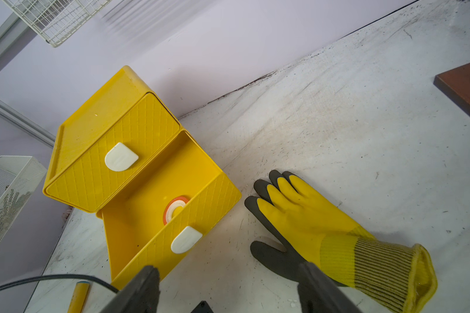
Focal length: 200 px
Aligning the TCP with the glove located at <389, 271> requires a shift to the right.
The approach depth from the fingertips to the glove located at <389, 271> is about 0.066m.
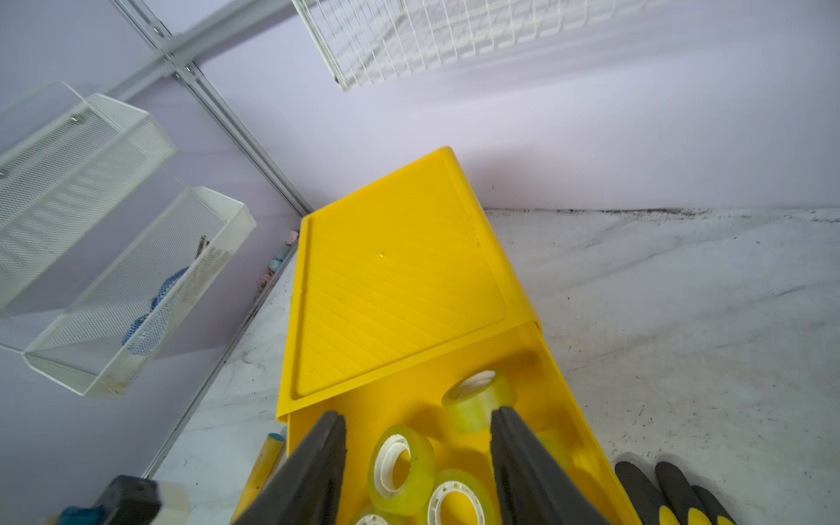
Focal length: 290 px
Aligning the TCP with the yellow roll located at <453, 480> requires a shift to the right.
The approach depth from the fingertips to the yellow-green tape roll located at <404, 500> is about 0.039m.
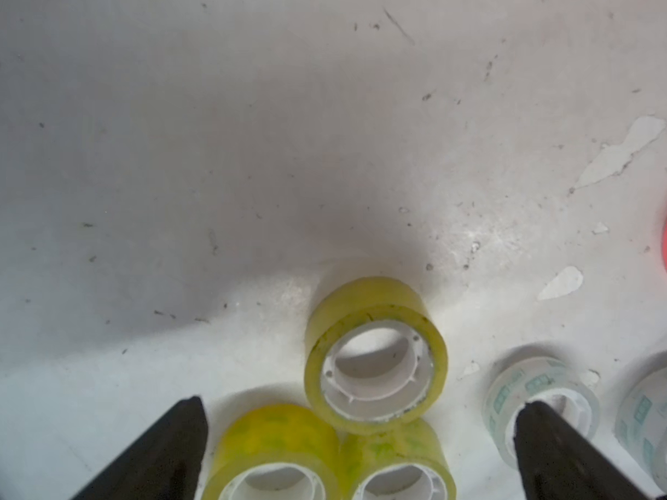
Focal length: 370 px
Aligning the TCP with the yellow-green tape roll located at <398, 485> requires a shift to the right.
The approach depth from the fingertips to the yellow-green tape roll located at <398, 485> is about 0.025m.
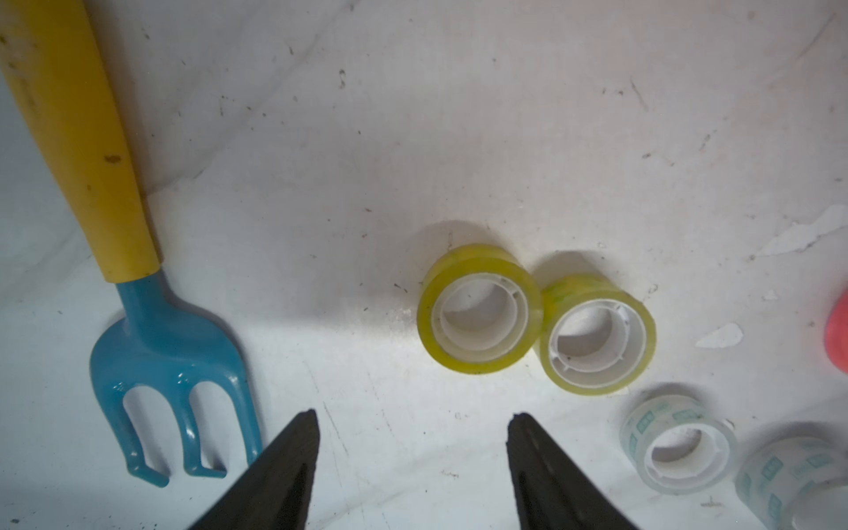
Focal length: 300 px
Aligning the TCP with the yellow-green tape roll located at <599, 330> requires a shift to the right.
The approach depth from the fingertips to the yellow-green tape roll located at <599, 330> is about 0.041m.
